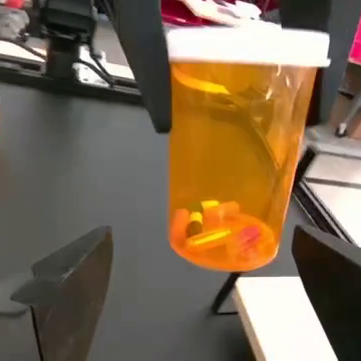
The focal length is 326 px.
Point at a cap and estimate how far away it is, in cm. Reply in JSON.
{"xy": [248, 47], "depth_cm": 7.2}
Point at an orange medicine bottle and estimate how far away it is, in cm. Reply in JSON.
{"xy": [238, 150], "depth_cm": 8.5}
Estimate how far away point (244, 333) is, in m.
0.286
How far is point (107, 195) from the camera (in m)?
0.381
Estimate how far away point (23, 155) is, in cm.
39.4
